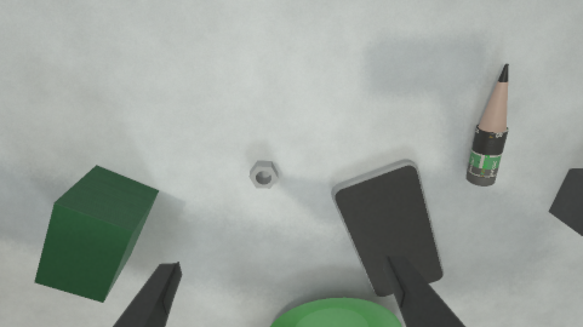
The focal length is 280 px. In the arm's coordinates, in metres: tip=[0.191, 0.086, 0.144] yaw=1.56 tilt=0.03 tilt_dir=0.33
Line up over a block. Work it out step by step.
Block: pixel (93, 233)
Spot straight below the gripper: (276, 148)
Gap right in the picture ~ -0.123 m
Gap up in the picture ~ -0.033 m
Picture right, in the arm's axes = (cos(yaw), sin(yaw)) = (cos(1.56), sin(1.56)) = (0.011, 1.000)
Picture up, in the arm's axes = (-sin(yaw), cos(yaw)) = (-1.000, 0.011)
Move = gap right * picture right + gap up * picture up = -0.123 * (0.011, 1.000) + (-0.033) * (-1.000, 0.011) = (0.032, -0.123) m
New position = tip + move = (0.191, 0.086) + (0.032, -0.123) = (0.223, -0.037) m
Length of the move = sqrt(0.032**2 + (-0.123)**2) = 0.127 m
Lined up before the move (within 0.02 m)? 0.127 >= 0.02, so no
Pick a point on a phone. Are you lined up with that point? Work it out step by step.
Phone: pixel (389, 222)
Spot straight below the gripper: (276, 148)
Gap right in the picture ~ 0.095 m
Gap up in the picture ~ -0.069 m
Picture right, in the arm's axes = (cos(yaw), sin(yaw)) = (cos(1.56), sin(1.56)) = (0.011, 1.000)
Picture up, in the arm's axes = (-sin(yaw), cos(yaw)) = (-1.000, 0.011)
Move = gap right * picture right + gap up * picture up = 0.095 * (0.011, 1.000) + (-0.069) * (-1.000, 0.011) = (0.070, 0.094) m
New position = tip + move = (0.191, 0.086) + (0.070, 0.094) = (0.261, 0.180) m
Length of the move = sqrt(0.070**2 + 0.094**2) = 0.117 m
Lined up (within 0.02 m)? 0.117 >= 0.02, so no
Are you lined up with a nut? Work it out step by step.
Nut: pixel (263, 181)
Spot straight below the gripper: (276, 148)
Gap right in the picture ~ -0.011 m
Gap up in the picture ~ -0.025 m
Picture right, in the arm's axes = (cos(yaw), sin(yaw)) = (cos(1.56), sin(1.56)) = (0.011, 1.000)
Picture up, in the arm's axes = (-sin(yaw), cos(yaw)) = (-1.000, 0.011)
Move = gap right * picture right + gap up * picture up = -0.011 * (0.011, 1.000) + (-0.025) * (-1.000, 0.011) = (0.025, -0.011) m
New position = tip + move = (0.191, 0.086) + (0.025, -0.011) = (0.216, 0.075) m
Length of the move = sqrt(0.025**2 + (-0.011)**2) = 0.027 m
Lined up (within 0.02 m)? 0.027 >= 0.02, so no
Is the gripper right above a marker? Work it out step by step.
Marker: pixel (490, 136)
Spot straight below the gripper: (276, 148)
Gap right in the picture ~ 0.149 m
Gap up in the picture ~ 0.013 m
Picture right, in the arm's axes = (cos(yaw), sin(yaw)) = (cos(1.56), sin(1.56)) = (0.011, 1.000)
Picture up, in the arm's axes = (-sin(yaw), cos(yaw)) = (-1.000, 0.011)
Move = gap right * picture right + gap up * picture up = 0.149 * (0.011, 1.000) + 0.013 * (-1.000, 0.011) = (-0.011, 0.149) m
New position = tip + move = (0.191, 0.086) + (-0.011, 0.149) = (0.180, 0.235) m
Length of the move = sqrt((-0.011)**2 + 0.149**2) = 0.149 m
Lined up (within 0.02 m)? 0.149 >= 0.02, so no
